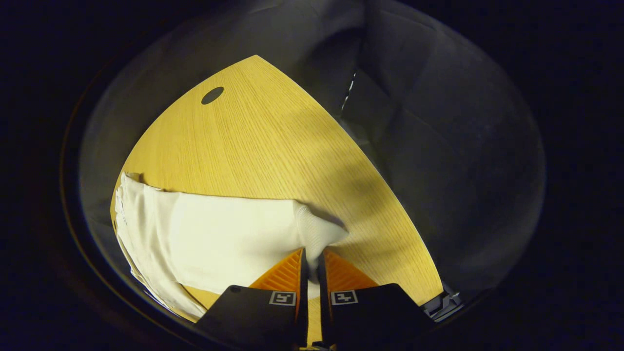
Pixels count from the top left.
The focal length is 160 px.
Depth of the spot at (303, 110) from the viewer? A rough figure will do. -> 207 mm
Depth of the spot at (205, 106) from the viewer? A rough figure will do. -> 237 mm
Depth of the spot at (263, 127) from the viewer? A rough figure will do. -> 204 mm
